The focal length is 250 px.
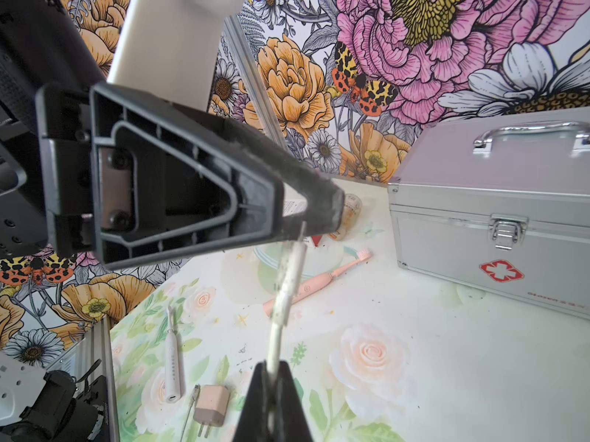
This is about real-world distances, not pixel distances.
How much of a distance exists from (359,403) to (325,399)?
44mm

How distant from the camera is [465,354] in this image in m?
0.32

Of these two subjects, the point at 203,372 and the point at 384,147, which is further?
the point at 384,147

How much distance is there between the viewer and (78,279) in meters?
0.57

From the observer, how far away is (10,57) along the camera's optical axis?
117 mm

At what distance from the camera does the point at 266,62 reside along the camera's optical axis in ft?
2.27

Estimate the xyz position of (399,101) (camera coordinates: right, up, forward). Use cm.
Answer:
(19.7, 21.3, 50.8)

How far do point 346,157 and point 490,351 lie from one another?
1.642 ft

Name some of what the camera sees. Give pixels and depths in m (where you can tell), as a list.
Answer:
- white toothbrush (172, 367): 0.427 m
- silver case (498, 214): 0.295 m
- white cable (277, 336)
- pink toothbrush (318, 281): 0.462 m
- pink adapter (211, 410): 0.334 m

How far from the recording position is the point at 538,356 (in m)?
0.30

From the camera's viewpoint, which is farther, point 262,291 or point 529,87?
point 262,291

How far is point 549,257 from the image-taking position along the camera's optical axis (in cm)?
29.3

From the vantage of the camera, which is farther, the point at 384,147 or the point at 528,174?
the point at 384,147

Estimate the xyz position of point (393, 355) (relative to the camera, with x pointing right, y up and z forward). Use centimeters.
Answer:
(13.2, -17.2, 34.7)

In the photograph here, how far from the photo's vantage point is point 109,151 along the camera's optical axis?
0.279 feet

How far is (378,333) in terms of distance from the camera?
1.230 ft

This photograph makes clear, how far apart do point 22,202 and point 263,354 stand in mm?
369

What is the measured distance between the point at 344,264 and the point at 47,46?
0.46 meters
